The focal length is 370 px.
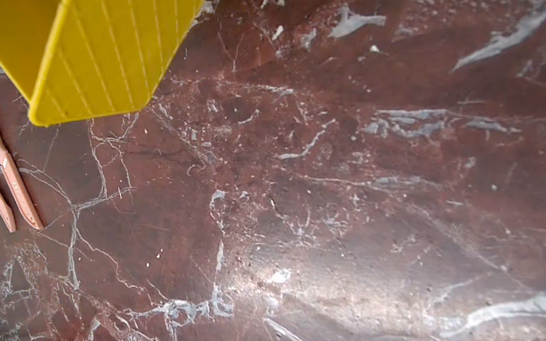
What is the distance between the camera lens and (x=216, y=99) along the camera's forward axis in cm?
24.7

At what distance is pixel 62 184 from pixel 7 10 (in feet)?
0.659

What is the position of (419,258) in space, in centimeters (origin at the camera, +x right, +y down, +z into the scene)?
(7.0, 4.3, 21.7)

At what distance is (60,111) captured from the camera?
12.6 cm

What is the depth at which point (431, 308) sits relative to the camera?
218mm

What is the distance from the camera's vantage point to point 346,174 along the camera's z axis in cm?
22.4

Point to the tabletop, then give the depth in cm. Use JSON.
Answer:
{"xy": [394, 203], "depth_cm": 21.7}

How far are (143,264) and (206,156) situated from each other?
0.110m

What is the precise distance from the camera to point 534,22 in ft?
0.621

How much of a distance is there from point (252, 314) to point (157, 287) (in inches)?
3.34

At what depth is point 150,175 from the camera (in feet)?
0.907

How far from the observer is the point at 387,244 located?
0.221 m

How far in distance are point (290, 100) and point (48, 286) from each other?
0.318 metres

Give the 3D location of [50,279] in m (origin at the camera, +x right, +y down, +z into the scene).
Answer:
(-0.237, 0.109, 0.349)

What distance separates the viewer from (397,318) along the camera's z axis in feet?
0.738

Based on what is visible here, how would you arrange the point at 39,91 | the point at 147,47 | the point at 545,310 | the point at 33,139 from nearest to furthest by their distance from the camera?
the point at 39,91 < the point at 147,47 < the point at 545,310 < the point at 33,139

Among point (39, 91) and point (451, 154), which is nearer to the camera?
point (39, 91)

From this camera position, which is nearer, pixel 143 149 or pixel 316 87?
pixel 316 87
